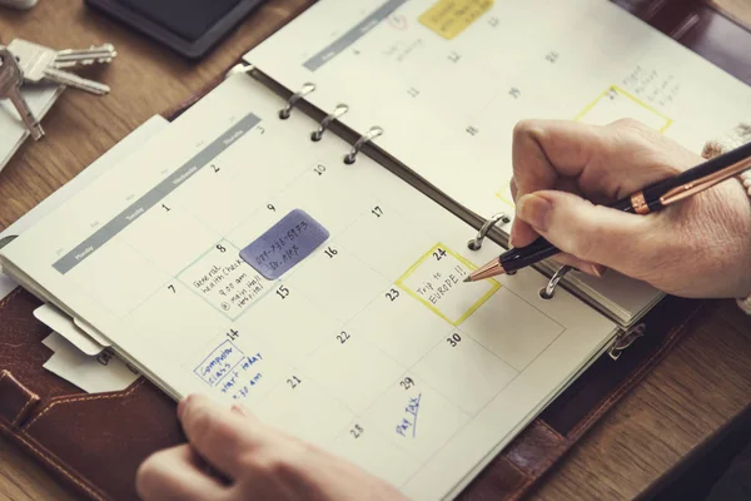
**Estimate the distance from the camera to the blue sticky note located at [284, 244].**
about 42.6 cm

